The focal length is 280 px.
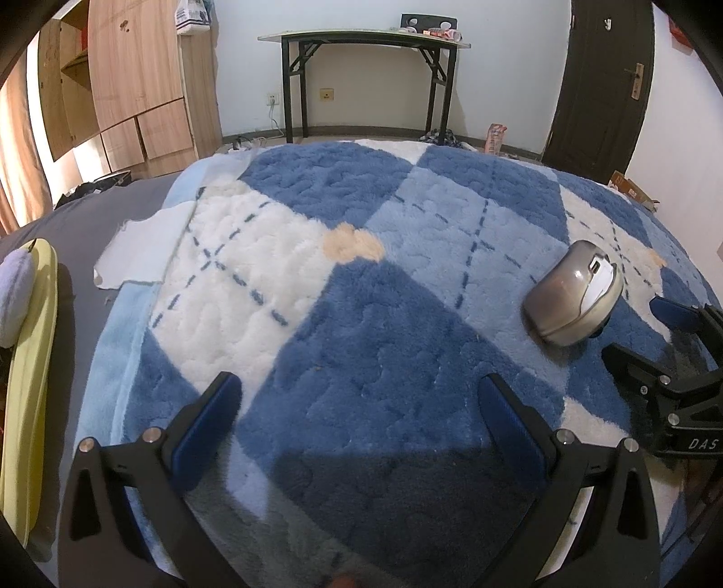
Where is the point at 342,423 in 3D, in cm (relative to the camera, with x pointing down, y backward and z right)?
(4.3, -8.7, -0.5)

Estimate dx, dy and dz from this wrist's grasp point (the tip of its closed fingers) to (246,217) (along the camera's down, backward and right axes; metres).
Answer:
(-0.080, -0.017, -0.065)

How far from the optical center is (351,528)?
0.065m

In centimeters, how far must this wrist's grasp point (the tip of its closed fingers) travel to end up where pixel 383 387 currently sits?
3.7

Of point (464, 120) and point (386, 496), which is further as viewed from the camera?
point (464, 120)

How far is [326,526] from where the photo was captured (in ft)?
0.213

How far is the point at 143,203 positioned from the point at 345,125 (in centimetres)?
186.3

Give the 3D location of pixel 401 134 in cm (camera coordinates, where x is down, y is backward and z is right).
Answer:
(-114.8, -171.6, 30.9)

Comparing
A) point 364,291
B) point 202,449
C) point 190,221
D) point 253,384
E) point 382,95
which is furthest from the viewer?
point 382,95

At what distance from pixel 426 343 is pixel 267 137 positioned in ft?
6.653

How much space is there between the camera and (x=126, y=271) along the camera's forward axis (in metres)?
0.123

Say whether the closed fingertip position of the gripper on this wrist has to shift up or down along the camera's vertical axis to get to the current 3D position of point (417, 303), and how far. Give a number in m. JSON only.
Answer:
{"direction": "up", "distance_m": 0.032}

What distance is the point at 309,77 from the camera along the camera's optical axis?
53.98 inches

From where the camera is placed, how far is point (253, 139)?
163.4 cm

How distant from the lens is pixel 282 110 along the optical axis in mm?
1528

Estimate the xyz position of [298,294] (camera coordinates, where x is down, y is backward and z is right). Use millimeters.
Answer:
(-1, -116, -25)

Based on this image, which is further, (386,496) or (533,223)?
(533,223)

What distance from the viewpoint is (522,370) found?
9.7cm

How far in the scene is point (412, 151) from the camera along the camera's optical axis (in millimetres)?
200

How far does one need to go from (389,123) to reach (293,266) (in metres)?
1.970

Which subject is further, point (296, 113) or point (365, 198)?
point (296, 113)

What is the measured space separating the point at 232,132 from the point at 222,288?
2.052 metres

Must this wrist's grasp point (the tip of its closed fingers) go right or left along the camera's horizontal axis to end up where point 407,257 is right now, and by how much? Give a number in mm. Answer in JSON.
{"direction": "right", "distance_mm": 24}

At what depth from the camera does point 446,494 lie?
7.1cm

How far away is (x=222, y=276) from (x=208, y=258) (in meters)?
0.018

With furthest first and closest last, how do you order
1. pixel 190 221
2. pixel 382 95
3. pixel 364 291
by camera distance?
1. pixel 382 95
2. pixel 190 221
3. pixel 364 291

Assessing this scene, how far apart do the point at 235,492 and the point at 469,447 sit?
8.3 cm
